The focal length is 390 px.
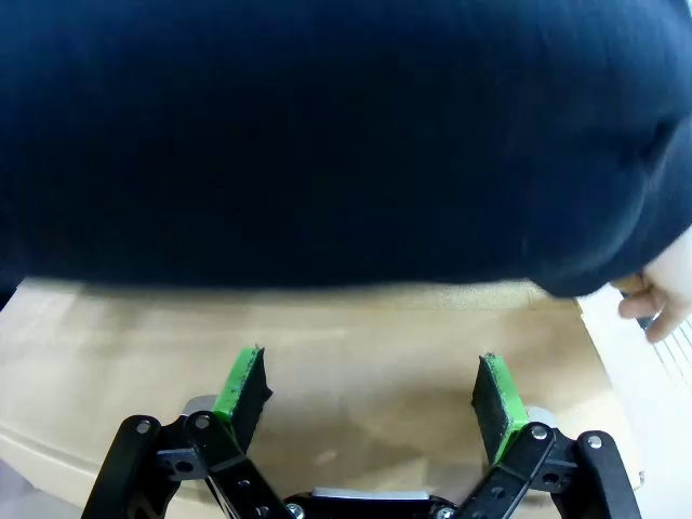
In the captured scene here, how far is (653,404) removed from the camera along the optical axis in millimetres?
236

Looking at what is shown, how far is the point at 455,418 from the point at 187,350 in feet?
0.703

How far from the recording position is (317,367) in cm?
27.3

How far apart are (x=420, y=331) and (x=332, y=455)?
0.121m

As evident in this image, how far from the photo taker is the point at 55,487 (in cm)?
19.1

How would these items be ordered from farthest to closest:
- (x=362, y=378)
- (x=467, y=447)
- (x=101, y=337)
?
(x=101, y=337)
(x=362, y=378)
(x=467, y=447)

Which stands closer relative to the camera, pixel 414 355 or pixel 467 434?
pixel 467 434

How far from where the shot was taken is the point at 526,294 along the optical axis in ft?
1.134

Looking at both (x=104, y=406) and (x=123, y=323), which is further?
(x=123, y=323)

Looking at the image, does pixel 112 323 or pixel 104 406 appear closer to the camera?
pixel 104 406

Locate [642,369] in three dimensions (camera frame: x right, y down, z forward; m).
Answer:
(0.261, 0.092, 0.267)

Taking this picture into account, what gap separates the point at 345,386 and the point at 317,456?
0.172ft

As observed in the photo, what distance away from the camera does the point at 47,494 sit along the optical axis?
183 mm

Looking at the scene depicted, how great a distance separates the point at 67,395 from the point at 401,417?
0.883ft

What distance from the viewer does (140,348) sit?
0.987 feet

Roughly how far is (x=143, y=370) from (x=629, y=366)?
41.3cm

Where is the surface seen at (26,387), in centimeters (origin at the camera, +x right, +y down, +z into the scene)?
(-28.8, 11.0, 25.6)

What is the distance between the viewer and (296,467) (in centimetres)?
22.3

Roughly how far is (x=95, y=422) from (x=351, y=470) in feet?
0.647

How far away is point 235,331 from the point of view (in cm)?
31.8

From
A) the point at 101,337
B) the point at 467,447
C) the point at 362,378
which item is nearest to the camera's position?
the point at 467,447

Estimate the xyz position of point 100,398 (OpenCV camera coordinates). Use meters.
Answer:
(-0.197, 0.106, 0.258)

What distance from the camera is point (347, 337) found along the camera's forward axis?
293 mm
